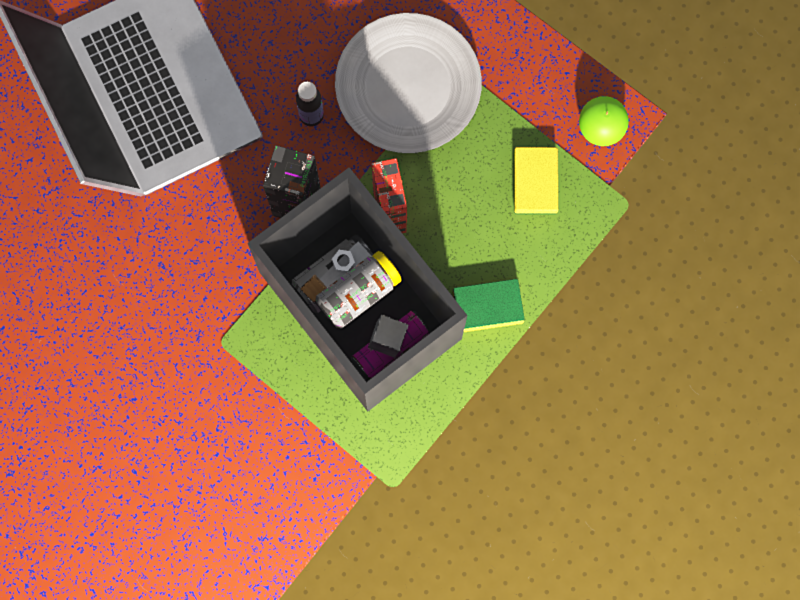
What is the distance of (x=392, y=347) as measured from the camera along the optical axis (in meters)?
2.538

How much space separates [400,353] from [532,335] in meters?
0.983

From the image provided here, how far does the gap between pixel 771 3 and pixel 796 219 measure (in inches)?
20.52

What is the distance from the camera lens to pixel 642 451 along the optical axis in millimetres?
3488

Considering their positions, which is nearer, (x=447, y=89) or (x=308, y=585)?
(x=447, y=89)

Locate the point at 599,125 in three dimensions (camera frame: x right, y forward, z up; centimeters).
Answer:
(33.5, 265.2, 29.3)

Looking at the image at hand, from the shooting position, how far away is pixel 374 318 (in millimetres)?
2656

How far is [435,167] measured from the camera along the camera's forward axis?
271.0cm

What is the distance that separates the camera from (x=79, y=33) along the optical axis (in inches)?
108.13

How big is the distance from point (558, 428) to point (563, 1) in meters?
1.002

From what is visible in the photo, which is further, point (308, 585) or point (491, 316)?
point (308, 585)

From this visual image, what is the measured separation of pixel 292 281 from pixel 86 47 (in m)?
0.562

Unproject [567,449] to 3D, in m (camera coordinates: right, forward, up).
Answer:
(0.370, 3.488, -0.331)

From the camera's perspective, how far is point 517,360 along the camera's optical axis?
11.571ft

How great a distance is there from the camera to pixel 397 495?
3.468m

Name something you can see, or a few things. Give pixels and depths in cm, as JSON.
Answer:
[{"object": "block", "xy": [313, 287], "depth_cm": 251.1}]

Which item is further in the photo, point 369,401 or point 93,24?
point 93,24

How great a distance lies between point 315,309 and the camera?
8.558ft
